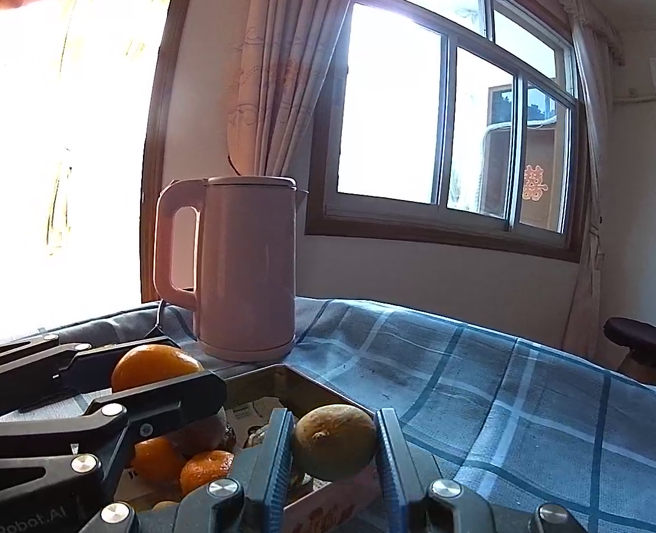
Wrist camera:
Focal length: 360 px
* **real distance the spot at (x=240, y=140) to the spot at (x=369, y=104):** 0.58 m
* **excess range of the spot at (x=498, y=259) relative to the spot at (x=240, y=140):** 0.60 m
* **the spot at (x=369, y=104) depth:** 1.34 m
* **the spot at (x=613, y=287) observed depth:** 1.90 m
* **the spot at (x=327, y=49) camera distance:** 1.02 m
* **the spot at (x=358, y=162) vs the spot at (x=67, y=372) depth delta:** 1.25 m
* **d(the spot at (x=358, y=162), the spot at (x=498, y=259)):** 0.84 m
